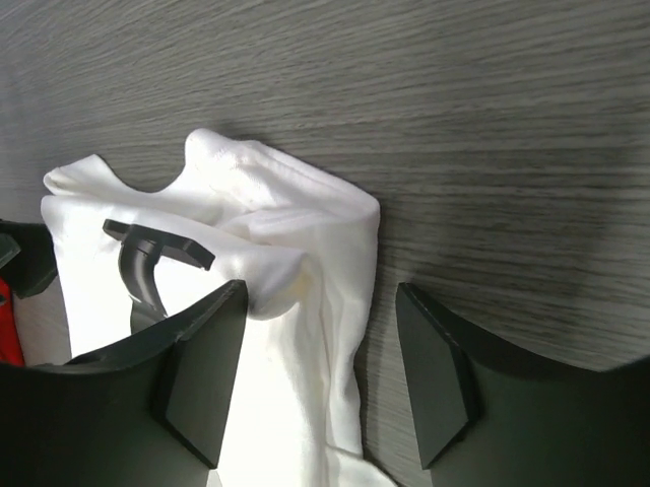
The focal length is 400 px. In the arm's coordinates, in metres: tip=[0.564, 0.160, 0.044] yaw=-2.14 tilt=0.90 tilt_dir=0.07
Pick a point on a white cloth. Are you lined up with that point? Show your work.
White cloth: at (287, 228)
Spot straight below the gripper: (322, 289)
Gap right in the image ≈ -0.015 m
Gap up in the image ≈ 0.023 m
Image right, in the arm's axes = (cos(yaw), sin(yaw)) = (cos(-2.14), sin(-2.14)) = (-0.539, -0.842)
Image up, in the arm's axes = (-sin(yaw), cos(yaw)) = (0.842, -0.539)
Move = gap right · image right + gap up · image up = -0.015 · (-0.539, -0.842) + 0.023 · (0.842, -0.539) = (0.027, 0.000) m
New position = tip + move = (0.564, 0.160) + (0.027, 0.000) = (0.591, 0.160) m
Length of the move = √(0.027² + 0.000²) = 0.027 m
Lined up (within 0.02 m)? 0.027 ≥ 0.02, so no
